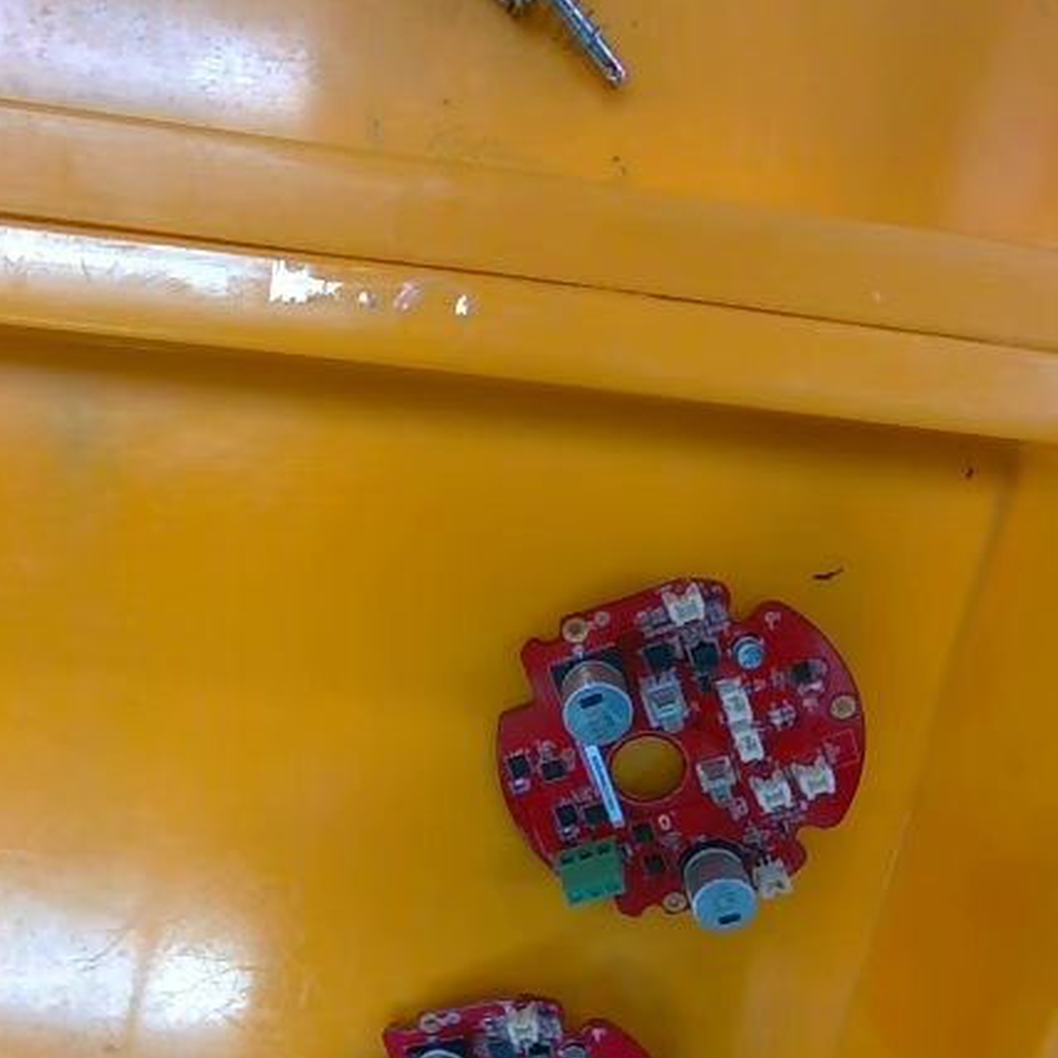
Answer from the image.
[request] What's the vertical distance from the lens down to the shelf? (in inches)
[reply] 8.9 inches
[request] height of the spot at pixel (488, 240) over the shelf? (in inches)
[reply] 2.5 inches
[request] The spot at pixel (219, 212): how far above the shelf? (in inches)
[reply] 2.5 inches
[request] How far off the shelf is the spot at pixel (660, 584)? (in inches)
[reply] 0.0 inches
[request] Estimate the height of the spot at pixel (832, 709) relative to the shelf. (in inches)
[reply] 0.6 inches
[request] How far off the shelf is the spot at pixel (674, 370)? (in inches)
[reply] 2.5 inches
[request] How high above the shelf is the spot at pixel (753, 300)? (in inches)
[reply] 2.5 inches
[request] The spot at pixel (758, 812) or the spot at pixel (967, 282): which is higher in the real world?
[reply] The spot at pixel (967, 282)
